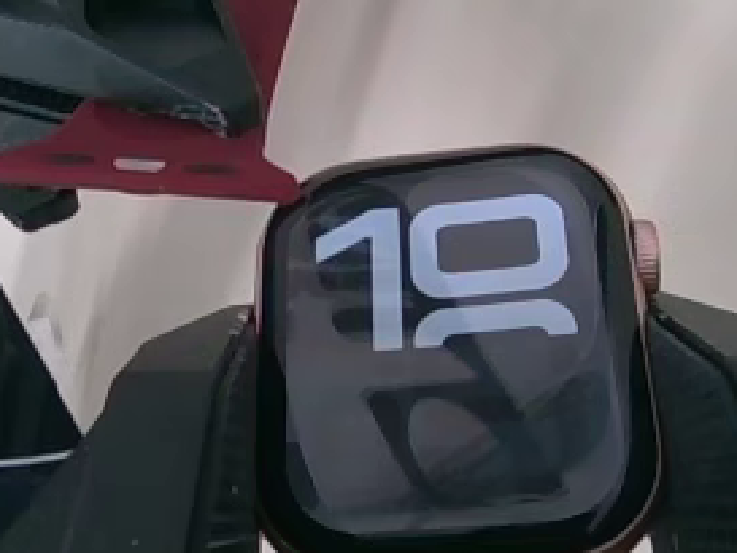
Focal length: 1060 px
Is the gap between the camera and the spot at pixel 687,98 smaller than 0.08 meters? True or false?
False
Is the gap between the camera and the spot at pixel 174,430 smaller than 0.04 meters? True or false?
False
Is the gap between the camera and the spot at pixel 425,438 smaller than 0.2 meters? True or false?
True
Is the gap between the camera and the spot at pixel 403,106 smaller than 0.1 meters? True or false?
False
Is the gap between the camera and the spot at pixel 225,376 smaller than 0.1 meters? True or false?
True
Is the gap between the camera and the spot at pixel 155,39 smaller than 0.2 meters? True or false?
True
Let me know the depth of the spot at pixel 408,327. Measure in m.
0.093 meters
